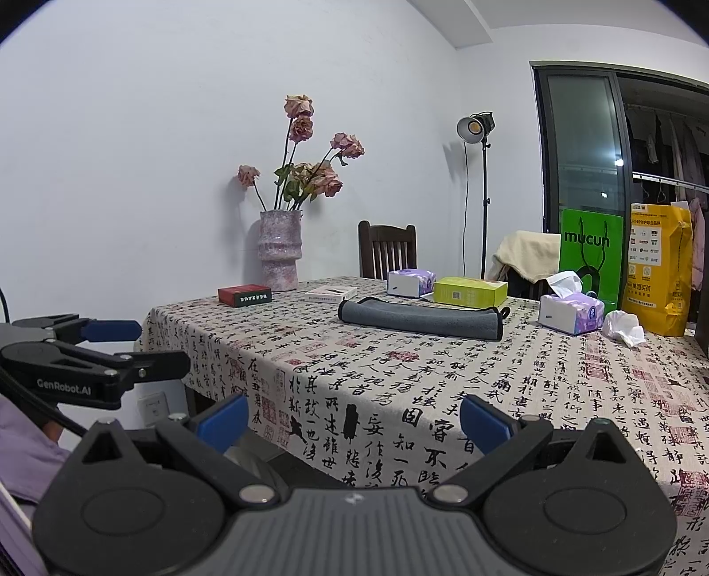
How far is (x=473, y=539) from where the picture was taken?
0.042 metres

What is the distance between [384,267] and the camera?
4.876 ft

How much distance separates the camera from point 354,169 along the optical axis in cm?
127.9

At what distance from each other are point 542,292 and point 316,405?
1.501 meters

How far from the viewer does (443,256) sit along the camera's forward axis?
6.412ft

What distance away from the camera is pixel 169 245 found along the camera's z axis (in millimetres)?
763

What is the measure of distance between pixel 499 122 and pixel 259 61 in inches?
70.02

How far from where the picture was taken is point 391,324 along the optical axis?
1.859 ft

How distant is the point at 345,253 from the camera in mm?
1328

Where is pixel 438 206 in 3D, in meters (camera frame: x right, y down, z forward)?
(0.490, -0.680, 1.865)

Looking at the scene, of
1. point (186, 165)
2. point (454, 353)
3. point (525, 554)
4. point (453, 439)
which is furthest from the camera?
point (186, 165)

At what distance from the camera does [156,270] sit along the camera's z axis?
0.747 metres

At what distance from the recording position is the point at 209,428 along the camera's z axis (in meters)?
0.095

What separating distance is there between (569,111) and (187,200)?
95.66 inches

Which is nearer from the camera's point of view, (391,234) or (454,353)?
(454,353)

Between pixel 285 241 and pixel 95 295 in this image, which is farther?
pixel 285 241

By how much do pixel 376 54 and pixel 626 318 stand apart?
5.200 ft

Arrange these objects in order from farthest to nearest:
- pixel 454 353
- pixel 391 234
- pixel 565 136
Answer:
pixel 565 136 → pixel 391 234 → pixel 454 353

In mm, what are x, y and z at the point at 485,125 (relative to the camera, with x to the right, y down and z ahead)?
(803, -1210, 1683)

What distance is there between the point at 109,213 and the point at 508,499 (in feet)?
2.961

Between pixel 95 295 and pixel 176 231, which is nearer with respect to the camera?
pixel 95 295

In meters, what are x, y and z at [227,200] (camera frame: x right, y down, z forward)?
(-0.380, -0.348, 0.871)

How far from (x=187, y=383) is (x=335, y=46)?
4.598ft
